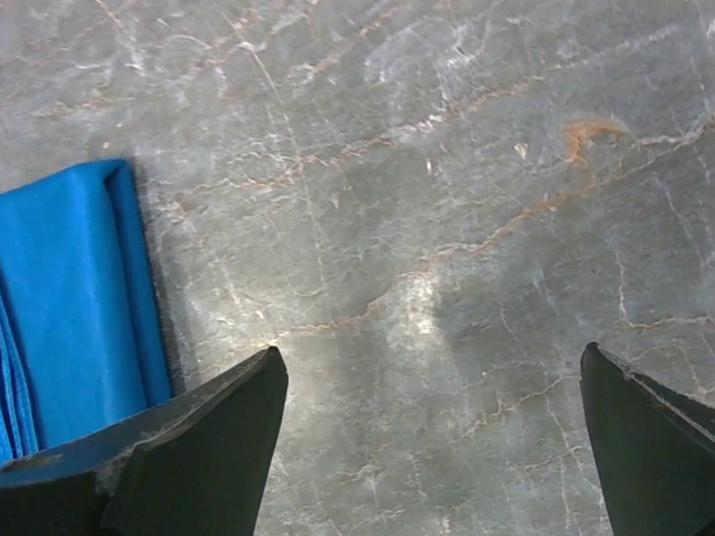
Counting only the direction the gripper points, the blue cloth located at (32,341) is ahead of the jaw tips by 0.064 meters.
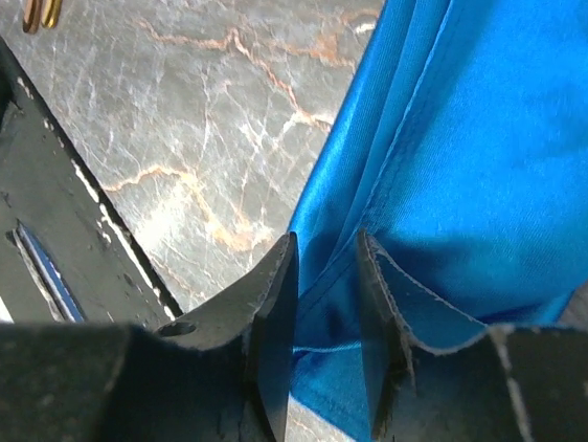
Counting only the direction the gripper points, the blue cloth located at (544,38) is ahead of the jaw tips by 0.033 meters.
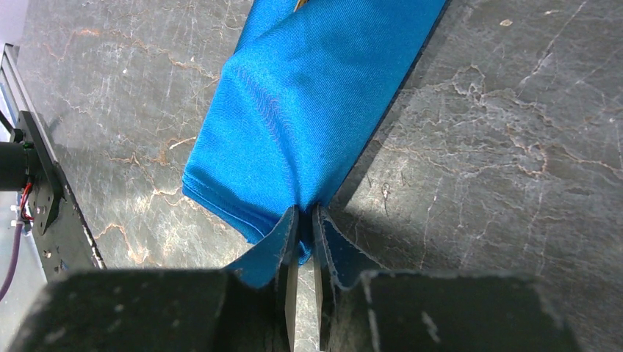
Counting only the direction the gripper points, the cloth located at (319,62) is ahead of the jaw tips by 0.044 meters.
